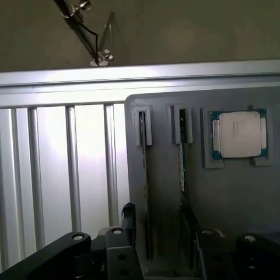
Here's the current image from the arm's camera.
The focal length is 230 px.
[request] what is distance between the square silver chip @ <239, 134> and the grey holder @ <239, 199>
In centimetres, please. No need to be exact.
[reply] 7 cm
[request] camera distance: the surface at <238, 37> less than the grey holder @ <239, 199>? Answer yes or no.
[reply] no
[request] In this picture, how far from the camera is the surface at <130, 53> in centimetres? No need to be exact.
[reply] 110 cm
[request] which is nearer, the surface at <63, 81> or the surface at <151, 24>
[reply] the surface at <63, 81>
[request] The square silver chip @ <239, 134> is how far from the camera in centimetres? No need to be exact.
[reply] 21 cm
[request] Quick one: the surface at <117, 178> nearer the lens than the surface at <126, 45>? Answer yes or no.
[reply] yes
